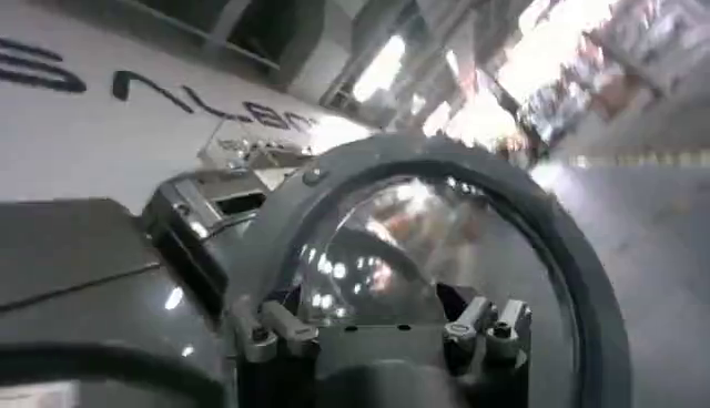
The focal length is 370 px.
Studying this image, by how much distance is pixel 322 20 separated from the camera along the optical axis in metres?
3.759

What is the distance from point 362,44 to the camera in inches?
166.80

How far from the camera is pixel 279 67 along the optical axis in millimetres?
4031

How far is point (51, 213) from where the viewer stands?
1.449 ft

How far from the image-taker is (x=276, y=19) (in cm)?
378.9
